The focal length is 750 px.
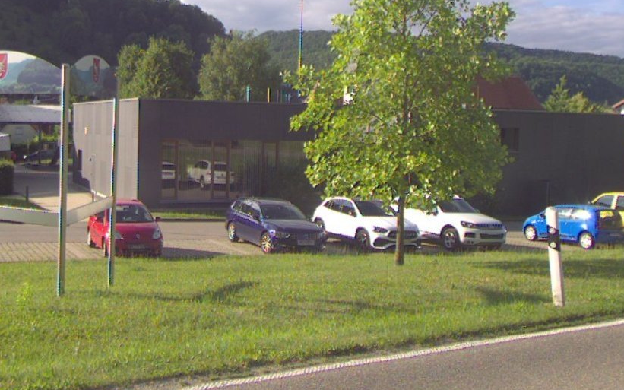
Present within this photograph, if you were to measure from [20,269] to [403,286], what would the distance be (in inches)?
307

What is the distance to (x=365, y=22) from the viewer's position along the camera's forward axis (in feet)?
48.3

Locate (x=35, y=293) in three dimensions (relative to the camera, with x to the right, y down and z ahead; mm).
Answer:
(-3577, 1251, 9318)

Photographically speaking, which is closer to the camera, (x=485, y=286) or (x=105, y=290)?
(x=105, y=290)

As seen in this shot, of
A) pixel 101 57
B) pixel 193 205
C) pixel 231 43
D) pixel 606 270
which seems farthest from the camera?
pixel 231 43

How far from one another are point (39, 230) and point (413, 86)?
14.1 m

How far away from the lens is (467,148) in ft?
52.1

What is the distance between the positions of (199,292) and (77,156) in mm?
37361

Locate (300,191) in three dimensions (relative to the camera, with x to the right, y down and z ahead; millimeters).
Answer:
(-630, -161, 35386)

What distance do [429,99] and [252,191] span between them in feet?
70.8

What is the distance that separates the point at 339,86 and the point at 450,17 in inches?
124

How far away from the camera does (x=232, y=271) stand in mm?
12928

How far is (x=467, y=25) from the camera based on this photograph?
15228 mm

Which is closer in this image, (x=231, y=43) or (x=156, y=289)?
(x=156, y=289)

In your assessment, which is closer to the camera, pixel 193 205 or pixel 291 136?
pixel 193 205

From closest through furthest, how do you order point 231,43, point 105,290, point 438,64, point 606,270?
point 105,290 → point 606,270 → point 438,64 → point 231,43

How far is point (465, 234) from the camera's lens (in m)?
25.6

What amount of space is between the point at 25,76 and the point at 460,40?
8.48 meters

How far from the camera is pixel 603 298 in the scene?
9065 millimetres

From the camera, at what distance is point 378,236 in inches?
935

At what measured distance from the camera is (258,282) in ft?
36.4

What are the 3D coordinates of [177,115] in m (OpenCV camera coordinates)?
(-6.20, -3.52, 33.81)

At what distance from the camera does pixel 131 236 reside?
64.4 feet
